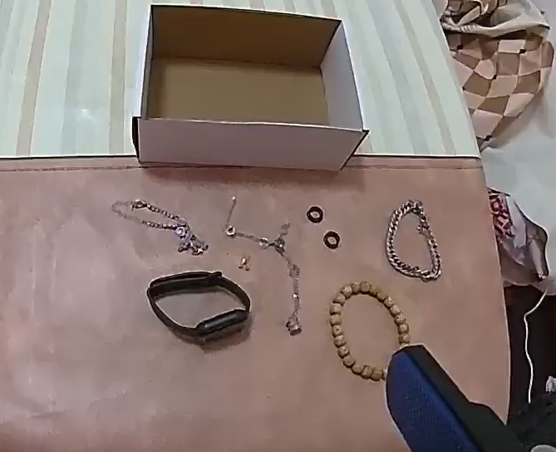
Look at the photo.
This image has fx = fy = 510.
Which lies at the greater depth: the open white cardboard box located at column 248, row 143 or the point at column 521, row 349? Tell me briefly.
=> Probably the point at column 521, row 349.
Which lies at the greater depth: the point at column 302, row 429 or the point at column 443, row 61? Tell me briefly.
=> Probably the point at column 443, row 61.
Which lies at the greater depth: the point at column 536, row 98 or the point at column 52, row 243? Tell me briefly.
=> Probably the point at column 536, row 98.
